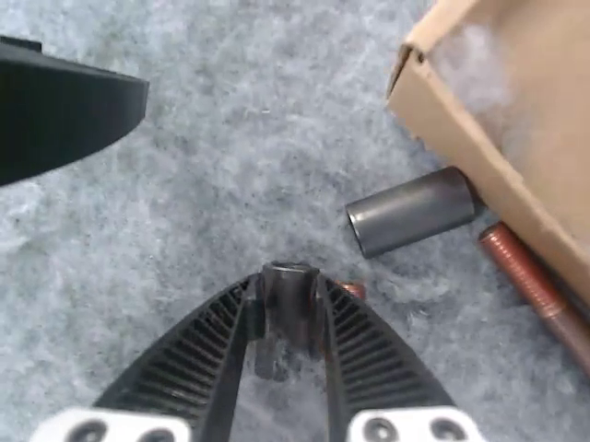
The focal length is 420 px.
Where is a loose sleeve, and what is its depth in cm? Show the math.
Location: (414, 212)
Endpoints: (405, 183), (426, 238)
Apparent size = sqrt((426 - 405)**2 + (238 - 183)**2) = 59 px
Real size ~ 1.8 cm
Distance = focal length * real size / apparent size = 420 * 1.8 / 59 = 12.8 cm
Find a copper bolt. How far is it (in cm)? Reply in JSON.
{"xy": [539, 296], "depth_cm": 12.5}
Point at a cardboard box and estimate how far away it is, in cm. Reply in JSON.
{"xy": [433, 105], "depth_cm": 10.5}
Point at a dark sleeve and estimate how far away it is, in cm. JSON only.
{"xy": [290, 298], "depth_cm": 12.1}
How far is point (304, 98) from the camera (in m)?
0.144
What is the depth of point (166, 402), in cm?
8.2
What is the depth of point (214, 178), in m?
0.148
